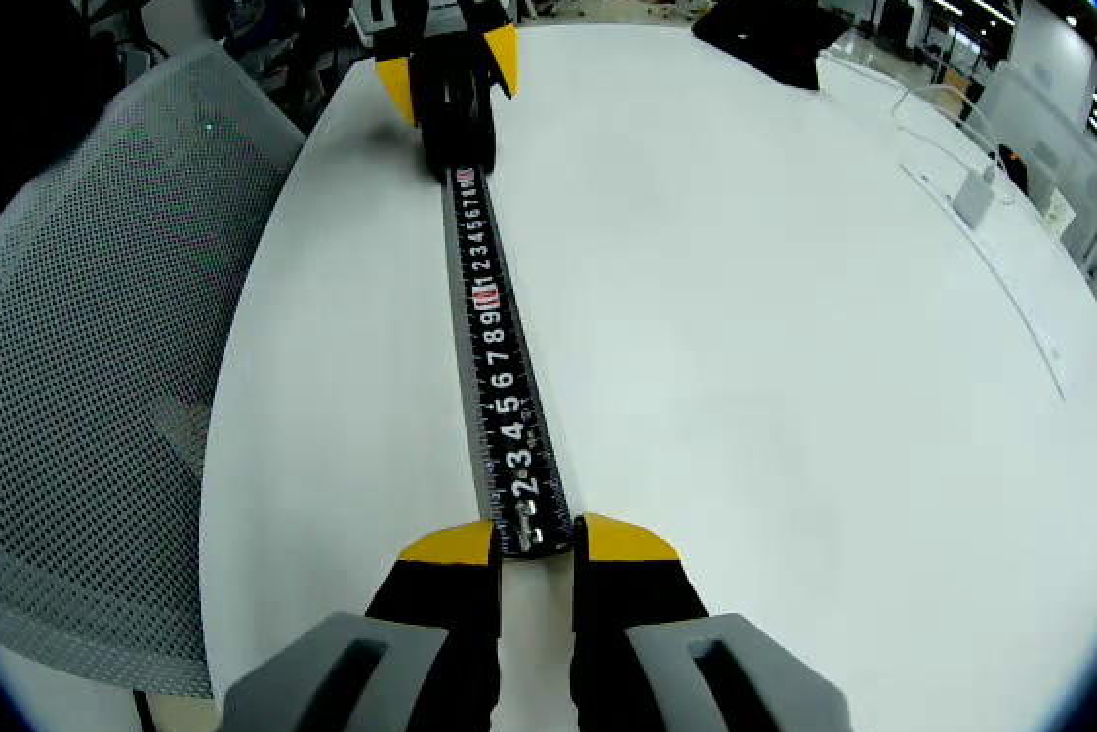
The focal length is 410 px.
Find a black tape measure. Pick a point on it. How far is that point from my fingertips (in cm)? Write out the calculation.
Where the fingertips would meet: pixel (550, 505), depth ~ 12.5 cm
Black tape measure: pixel (516, 459), depth ~ 12.9 cm
Ahead = object depth - fingertip depth = 12.9 - 12.5 = 0.4 cm
Right of the fingertips ~ -1.1 cm
Down from the fingertips ~ -1.5 cm
Distance = sqrt(ahead**2 + right**2 + down**2) = sqrt(0.4**2 + (-1.1)**2 + (-1.5)**2) = 1.9 cm
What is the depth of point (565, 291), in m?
0.189
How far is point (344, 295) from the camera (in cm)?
19.1
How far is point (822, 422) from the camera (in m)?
0.143
